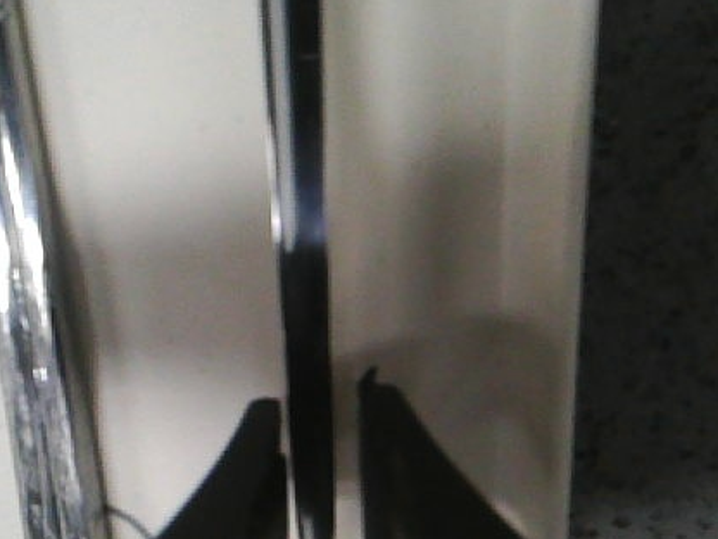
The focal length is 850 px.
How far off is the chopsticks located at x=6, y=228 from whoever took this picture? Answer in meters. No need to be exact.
Around 0.12 meters.
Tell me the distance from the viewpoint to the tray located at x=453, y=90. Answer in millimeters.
Around 113 millimeters.
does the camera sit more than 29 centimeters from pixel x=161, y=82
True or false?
False.
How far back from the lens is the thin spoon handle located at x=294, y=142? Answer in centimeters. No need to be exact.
Around 11 centimeters.
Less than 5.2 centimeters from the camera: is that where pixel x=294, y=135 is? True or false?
False.
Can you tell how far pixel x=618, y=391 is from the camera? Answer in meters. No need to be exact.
Around 0.13 meters.
